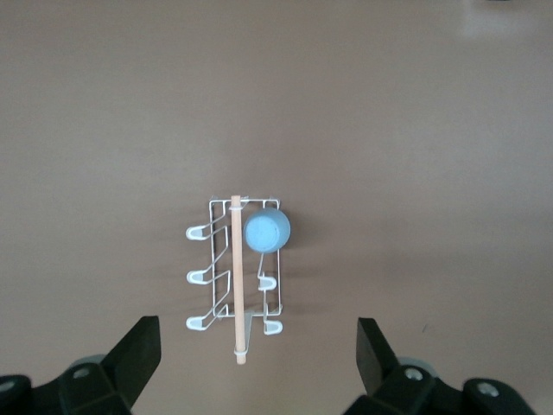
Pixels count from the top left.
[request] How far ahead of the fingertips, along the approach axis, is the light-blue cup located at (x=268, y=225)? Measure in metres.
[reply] 0.332
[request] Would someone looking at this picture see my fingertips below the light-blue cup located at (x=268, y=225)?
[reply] yes
